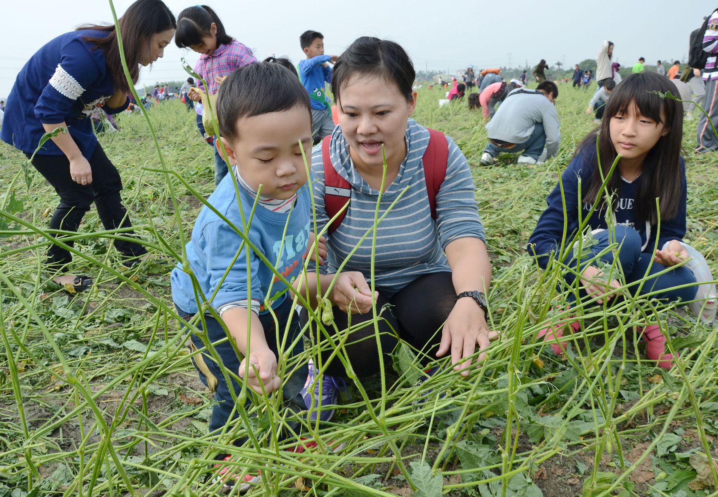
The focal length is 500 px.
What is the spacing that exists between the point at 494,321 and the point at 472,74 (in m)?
15.3

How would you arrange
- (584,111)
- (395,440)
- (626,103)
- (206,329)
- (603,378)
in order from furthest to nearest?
1. (584,111)
2. (626,103)
3. (603,378)
4. (395,440)
5. (206,329)

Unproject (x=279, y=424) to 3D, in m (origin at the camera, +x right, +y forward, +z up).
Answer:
(-0.13, 0.79, -0.28)

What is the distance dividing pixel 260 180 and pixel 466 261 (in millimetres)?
549

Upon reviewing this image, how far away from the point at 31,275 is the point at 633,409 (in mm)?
2218

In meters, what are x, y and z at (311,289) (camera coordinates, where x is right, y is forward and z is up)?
(-0.12, 1.22, -0.10)

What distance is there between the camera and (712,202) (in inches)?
105

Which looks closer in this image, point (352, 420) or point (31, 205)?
point (352, 420)

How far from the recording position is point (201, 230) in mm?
1013

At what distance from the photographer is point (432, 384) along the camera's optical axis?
3.05 feet

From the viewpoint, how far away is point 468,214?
51.0 inches

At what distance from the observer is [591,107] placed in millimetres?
6773

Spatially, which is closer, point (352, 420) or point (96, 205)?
point (352, 420)

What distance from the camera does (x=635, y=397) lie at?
123 cm

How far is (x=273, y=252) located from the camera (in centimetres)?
107

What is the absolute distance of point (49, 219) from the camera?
2910 mm

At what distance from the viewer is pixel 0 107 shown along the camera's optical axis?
1088 cm

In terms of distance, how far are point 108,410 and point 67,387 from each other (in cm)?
21

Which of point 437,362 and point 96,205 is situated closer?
point 437,362

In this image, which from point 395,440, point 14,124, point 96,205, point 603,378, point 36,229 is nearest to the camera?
point 36,229

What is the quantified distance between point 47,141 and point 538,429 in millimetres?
2049

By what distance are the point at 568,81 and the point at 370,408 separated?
23.6m

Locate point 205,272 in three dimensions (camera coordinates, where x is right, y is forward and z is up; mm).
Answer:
(-331, 1082, -52)
